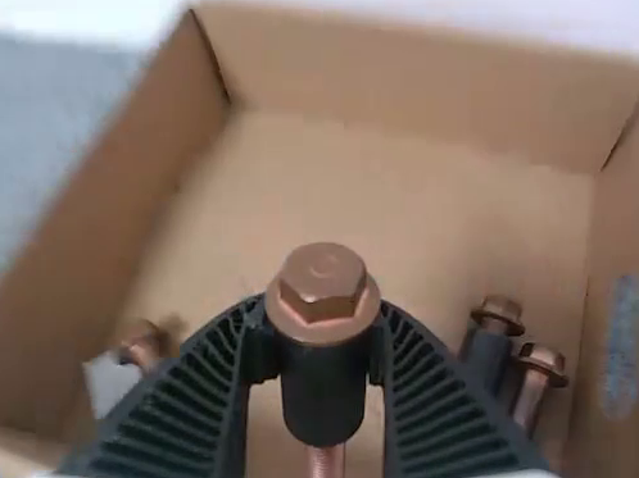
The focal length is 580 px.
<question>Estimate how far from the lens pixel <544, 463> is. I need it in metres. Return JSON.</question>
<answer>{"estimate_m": 0.085}</answer>
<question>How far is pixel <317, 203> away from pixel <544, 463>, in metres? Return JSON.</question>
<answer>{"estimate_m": 0.198}</answer>
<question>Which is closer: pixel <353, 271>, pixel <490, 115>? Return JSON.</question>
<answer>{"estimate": "pixel <353, 271>"}</answer>
